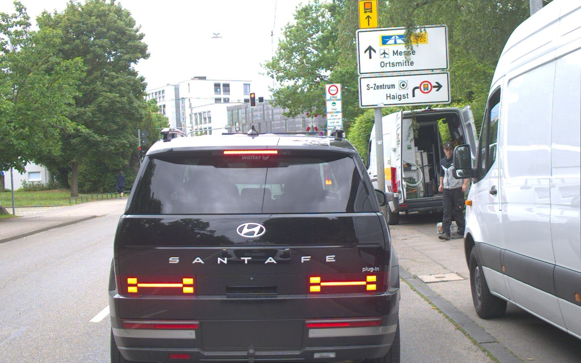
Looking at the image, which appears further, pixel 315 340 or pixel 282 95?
pixel 282 95

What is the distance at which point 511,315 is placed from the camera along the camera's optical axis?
9.41 meters

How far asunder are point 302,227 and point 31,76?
31.1 meters

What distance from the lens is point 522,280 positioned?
26.1ft

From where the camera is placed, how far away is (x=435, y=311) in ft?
35.4

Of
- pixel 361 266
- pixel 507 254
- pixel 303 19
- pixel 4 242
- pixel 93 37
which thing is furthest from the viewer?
pixel 303 19

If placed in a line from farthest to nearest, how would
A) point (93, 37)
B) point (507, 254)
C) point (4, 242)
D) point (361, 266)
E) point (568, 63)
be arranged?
point (93, 37) > point (4, 242) > point (507, 254) > point (568, 63) > point (361, 266)

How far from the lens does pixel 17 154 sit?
116 ft

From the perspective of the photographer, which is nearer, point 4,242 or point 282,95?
point 4,242

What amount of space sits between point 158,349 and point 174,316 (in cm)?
23

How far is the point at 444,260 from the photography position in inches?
614

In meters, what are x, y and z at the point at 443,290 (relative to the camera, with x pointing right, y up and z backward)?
(1.84, -1.33, -12.32)

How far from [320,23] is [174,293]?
57969mm

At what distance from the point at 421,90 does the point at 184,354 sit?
57.2 ft

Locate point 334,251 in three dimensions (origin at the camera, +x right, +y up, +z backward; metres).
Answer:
(0.26, -0.42, -6.00)

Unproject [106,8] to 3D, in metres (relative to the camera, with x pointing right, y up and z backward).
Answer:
(-10.50, 9.69, -59.81)

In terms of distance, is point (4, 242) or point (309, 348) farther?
point (4, 242)

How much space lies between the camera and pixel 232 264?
19.5ft

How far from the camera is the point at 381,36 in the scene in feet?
75.2

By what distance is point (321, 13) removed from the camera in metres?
63.1

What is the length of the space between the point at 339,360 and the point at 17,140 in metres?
30.1

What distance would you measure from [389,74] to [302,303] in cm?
1724

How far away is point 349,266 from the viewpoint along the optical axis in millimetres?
6004
